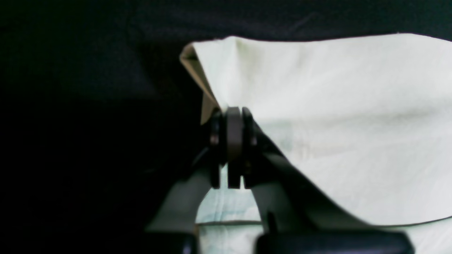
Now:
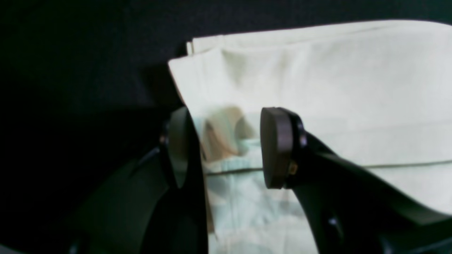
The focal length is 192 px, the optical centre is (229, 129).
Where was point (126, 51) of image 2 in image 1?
[131, 90]
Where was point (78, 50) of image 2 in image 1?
[69, 77]
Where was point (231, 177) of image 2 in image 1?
[225, 231]
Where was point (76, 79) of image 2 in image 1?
[59, 108]
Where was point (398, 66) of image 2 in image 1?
[382, 146]
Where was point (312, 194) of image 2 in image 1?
on the gripper
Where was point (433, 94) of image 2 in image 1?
[403, 171]
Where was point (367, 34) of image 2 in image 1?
[365, 116]
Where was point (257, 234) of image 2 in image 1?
out of view
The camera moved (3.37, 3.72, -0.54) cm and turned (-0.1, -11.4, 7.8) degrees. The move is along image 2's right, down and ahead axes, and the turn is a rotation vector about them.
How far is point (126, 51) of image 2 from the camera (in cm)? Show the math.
Match in image 1: (131, 90)
Lens distortion: small
Corrected for the turn = (131, 90) rotated by (0.1, 11.4, -7.8) degrees = (171, 103)
Shift in y = 103 - 51 = 52 px
Pixels from centre = 103 - 129 = -26 px
Depth = (focal length * move down - pixels from centre * move ahead) / shift = (192 * 3.72 - (-26) * (-0.54)) / 52 = (714.24 - 14.04) / 52 = 700.2 / 52 = 13.5 cm
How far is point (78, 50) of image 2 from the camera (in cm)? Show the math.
Match in image 1: (69, 77)
Lens distortion: small
Corrected for the turn = (69, 77) rotated by (0.1, 11.4, -7.8) degrees = (120, 100)
Shift in y = 100 - 50 = 50 px
Pixels from centre = 100 - 129 = -29 px
Depth = (focal length * move down - pixels from centre * move ahead) / shift = (192 * 3.72 - (-29) * (-0.54)) / 50 = (714.24 - 15.66) / 50 = 698.58 / 50 = 14.0 cm
